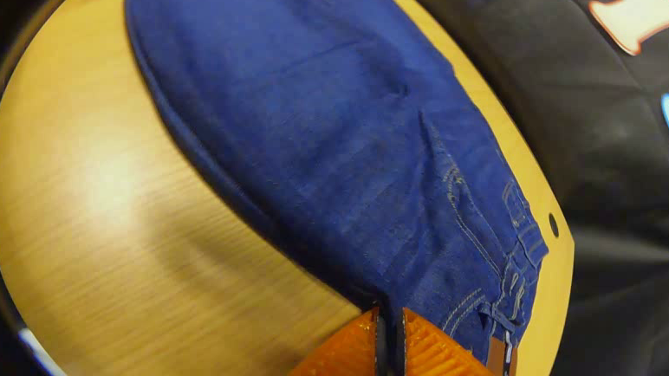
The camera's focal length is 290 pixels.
* **d(the jeans near (322, 119), the waistband near (521, 249)):** 11.0 inches
* **the waistband near (521, 249) distance from lens:** 10.5 inches
* **the spot at pixel (278, 79) → the spot at pixel (385, 213) length:** 4.7 inches
* **depth of the spot at pixel (435, 167):** 8.7 inches
